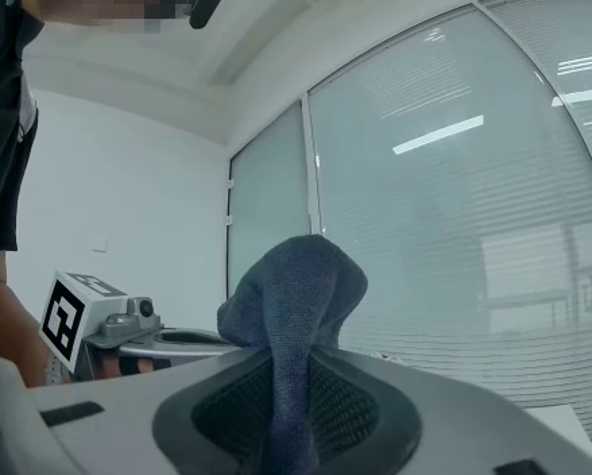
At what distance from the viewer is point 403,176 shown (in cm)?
70.0

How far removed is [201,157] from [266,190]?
2.554 ft

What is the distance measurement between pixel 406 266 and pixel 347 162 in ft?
1.699

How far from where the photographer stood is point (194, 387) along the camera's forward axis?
0.194 ft

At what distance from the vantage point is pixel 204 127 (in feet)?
5.450

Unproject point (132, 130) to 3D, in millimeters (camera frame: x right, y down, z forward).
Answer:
(-1267, -850, 1225)

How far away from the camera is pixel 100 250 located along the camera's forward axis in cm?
99.4

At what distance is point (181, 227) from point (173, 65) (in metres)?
1.786

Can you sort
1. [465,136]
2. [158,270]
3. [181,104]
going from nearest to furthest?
[465,136]
[158,270]
[181,104]

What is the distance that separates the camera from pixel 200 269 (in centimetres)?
143.1

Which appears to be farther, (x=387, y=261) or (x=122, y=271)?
(x=122, y=271)

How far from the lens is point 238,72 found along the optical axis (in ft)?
6.134

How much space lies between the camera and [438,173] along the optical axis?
1.994 ft

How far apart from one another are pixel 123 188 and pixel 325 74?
1.509m

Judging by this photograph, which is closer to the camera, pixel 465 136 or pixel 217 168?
pixel 465 136

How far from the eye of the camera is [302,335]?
0.096 meters

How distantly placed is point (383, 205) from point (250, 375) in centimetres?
78.3

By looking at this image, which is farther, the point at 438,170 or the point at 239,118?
the point at 239,118

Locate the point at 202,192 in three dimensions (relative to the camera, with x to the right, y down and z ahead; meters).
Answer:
(-0.753, -0.370, 1.544)

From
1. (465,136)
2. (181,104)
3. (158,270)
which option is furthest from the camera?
(181,104)

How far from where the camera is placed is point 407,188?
0.686 metres

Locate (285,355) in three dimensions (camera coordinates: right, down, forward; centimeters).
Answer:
(-0.5, 5.7, 8.9)

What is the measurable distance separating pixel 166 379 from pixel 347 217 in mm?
858
